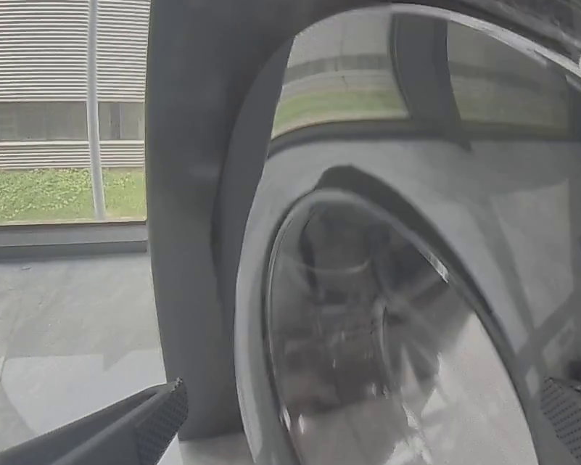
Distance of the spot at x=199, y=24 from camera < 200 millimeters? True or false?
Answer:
False
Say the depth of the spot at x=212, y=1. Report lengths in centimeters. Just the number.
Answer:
27
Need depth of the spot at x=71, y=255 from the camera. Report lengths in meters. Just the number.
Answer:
1.00
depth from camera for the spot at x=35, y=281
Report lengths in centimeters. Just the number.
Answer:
90
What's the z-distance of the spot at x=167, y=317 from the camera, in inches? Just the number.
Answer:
17
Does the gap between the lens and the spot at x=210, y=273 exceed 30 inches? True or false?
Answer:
False
